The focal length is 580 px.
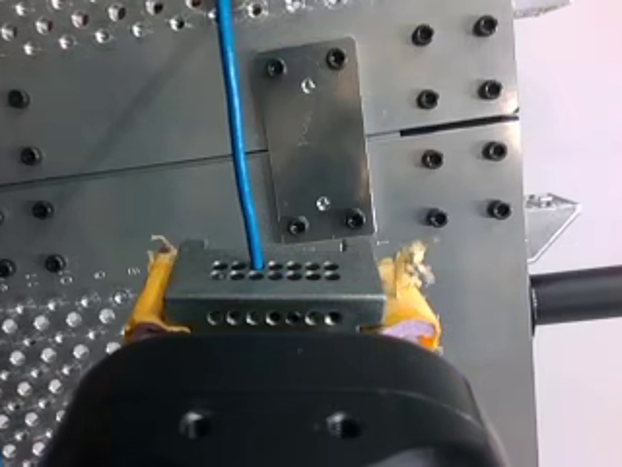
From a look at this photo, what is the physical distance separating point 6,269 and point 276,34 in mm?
203

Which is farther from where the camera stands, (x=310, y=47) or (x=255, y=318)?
(x=310, y=47)

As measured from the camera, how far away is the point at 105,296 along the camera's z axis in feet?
1.079

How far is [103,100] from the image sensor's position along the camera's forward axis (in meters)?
0.308

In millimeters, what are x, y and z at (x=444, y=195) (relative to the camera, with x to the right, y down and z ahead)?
(69, -20, 307)

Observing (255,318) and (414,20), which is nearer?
(255,318)

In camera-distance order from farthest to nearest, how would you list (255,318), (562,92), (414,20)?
(562,92), (414,20), (255,318)

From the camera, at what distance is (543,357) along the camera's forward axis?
0.377 metres

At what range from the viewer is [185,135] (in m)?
0.309

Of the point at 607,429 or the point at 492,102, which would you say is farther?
the point at 607,429

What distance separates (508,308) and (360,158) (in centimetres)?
11.2

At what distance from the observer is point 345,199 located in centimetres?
30.7

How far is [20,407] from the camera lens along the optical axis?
345mm

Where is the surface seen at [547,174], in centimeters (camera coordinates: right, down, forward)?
(13.2, -3.3, 33.7)

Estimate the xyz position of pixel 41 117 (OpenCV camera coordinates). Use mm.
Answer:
(-147, -63, 311)

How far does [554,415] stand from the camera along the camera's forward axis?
386mm

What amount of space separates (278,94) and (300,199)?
0.055 m

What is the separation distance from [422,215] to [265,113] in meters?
0.098

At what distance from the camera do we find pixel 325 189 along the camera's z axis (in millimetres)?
306

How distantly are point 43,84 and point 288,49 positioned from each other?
0.439 feet

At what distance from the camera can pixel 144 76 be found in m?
0.304

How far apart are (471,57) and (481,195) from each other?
2.70 inches

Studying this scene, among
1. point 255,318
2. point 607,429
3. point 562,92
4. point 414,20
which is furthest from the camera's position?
point 607,429
